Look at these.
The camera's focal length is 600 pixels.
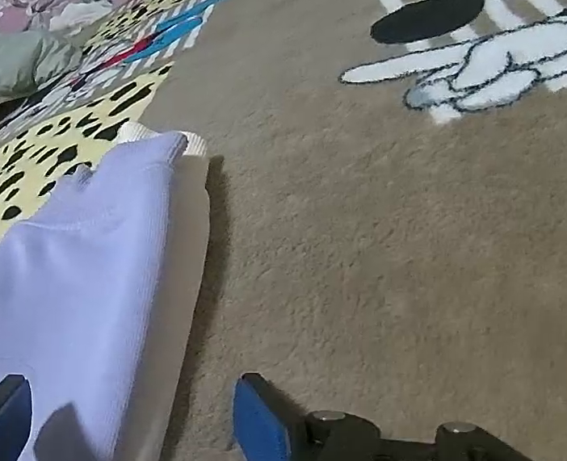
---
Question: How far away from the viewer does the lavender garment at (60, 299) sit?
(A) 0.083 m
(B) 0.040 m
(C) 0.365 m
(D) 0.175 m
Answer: D

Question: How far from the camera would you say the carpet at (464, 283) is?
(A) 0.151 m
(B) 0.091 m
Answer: A

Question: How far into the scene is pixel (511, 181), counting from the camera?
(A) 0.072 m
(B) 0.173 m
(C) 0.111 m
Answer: B

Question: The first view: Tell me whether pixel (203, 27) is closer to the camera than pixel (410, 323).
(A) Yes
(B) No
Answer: B

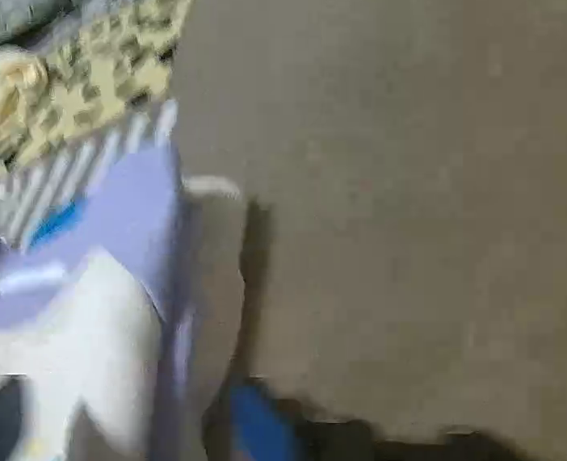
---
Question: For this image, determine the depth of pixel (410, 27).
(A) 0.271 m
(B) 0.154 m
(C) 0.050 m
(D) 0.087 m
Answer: A

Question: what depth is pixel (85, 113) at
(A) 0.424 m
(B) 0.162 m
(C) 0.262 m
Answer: A

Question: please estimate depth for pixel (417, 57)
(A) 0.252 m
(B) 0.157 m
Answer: A

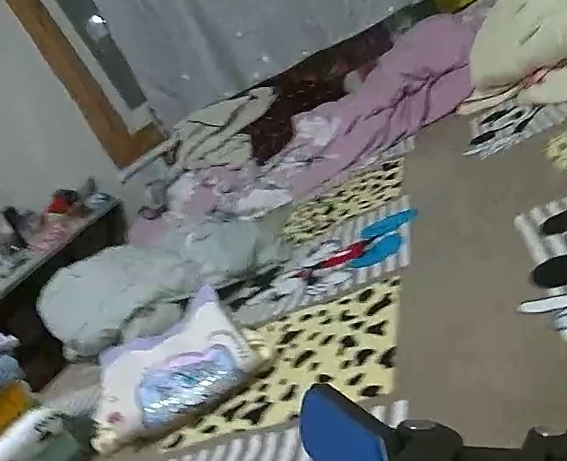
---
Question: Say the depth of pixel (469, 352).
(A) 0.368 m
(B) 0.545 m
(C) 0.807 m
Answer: B

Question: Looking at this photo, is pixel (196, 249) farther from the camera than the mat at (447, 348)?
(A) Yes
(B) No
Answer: A

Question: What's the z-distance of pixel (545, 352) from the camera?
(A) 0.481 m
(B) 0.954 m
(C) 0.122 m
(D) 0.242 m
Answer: A

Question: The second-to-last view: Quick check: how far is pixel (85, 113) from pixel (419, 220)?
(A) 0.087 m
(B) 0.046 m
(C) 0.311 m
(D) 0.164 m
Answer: C

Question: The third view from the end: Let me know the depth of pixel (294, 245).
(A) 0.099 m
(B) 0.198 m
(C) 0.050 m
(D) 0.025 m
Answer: B

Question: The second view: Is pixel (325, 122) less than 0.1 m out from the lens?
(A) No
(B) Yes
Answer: A

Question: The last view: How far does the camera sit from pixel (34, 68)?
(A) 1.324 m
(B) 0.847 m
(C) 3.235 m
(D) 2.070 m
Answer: D

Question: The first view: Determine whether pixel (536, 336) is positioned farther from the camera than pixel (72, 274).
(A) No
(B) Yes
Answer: A

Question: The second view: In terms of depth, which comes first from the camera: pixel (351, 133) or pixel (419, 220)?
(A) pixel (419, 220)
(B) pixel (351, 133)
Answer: A

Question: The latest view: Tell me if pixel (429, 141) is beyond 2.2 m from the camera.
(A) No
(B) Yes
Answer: A

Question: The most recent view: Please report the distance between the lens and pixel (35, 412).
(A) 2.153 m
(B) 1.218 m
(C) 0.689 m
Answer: C

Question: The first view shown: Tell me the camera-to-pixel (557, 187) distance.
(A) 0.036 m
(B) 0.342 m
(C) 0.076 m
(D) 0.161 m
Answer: D

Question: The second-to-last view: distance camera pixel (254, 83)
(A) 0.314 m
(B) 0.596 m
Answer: A

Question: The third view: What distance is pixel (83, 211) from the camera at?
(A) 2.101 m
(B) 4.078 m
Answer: A

